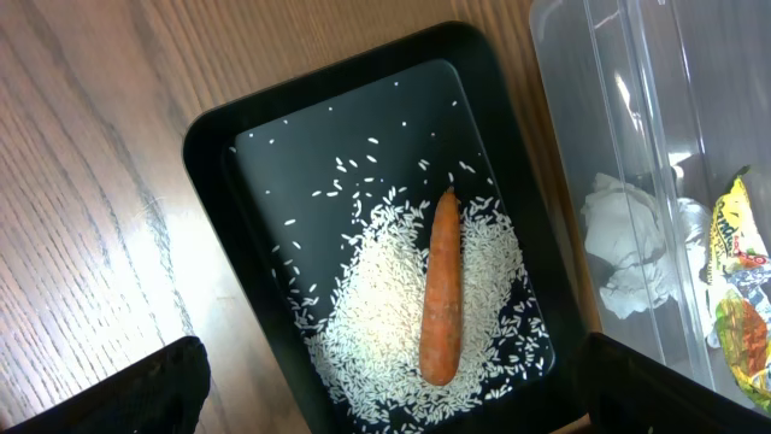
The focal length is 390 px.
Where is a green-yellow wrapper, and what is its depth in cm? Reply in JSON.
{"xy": [735, 277], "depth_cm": 26.4}
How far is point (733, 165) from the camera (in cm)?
30.6
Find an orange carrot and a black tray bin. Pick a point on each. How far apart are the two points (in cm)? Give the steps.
Orange carrot: at (442, 289), depth ≈ 25.6 cm
Black tray bin: at (218, 145), depth ≈ 24.3 cm
Gap across the image ≈ 16.9 cm
Depth gap = 25.6 - 24.3 = 1.3 cm
Total distance = √(gap across the image² + depth gap²) = √(16.9² + 1.3²) = 16.9 cm
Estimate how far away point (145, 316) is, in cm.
25.7
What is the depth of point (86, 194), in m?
0.244
